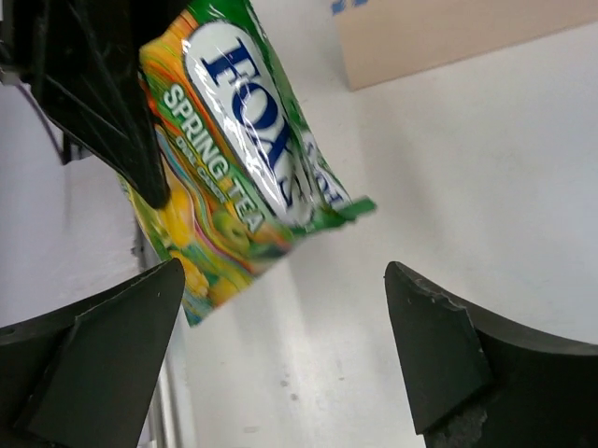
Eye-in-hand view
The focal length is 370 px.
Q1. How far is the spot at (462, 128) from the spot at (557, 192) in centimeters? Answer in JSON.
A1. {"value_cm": 10.9}

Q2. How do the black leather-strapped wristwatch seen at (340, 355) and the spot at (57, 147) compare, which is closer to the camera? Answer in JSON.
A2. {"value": null}

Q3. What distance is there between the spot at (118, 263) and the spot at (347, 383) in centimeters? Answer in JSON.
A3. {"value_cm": 30.0}

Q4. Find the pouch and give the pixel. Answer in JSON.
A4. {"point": [234, 149]}

